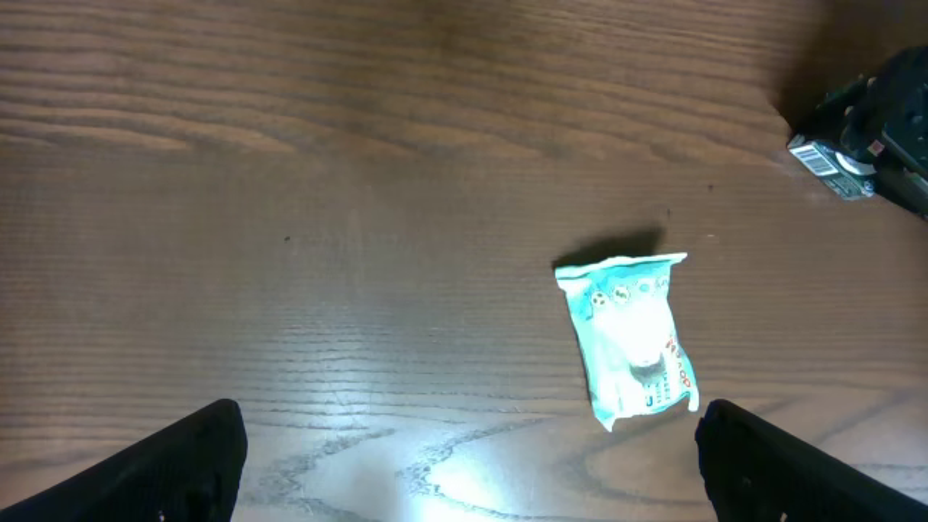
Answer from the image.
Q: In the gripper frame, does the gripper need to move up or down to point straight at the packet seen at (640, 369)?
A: down
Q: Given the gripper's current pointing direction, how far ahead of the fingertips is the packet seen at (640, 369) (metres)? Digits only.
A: 0.184
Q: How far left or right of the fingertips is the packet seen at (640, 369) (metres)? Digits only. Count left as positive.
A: -0.118
